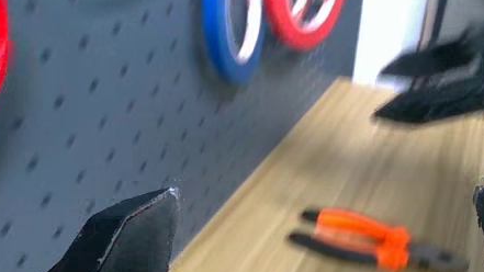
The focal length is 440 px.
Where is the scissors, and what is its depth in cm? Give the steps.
Position in the image: (346, 235)
Edge pixels: (315, 226), (465, 269)
Apparent size = √((465 - 315)² + (269 - 226)²) = 156 px
True size ≈ 13.7 cm
Distance from the camera = focal length × true size / apparent size = 440 × 13.7 / 156 = 38.6 cm
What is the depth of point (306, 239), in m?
0.386
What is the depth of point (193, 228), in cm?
38.8
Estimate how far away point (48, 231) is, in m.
0.241
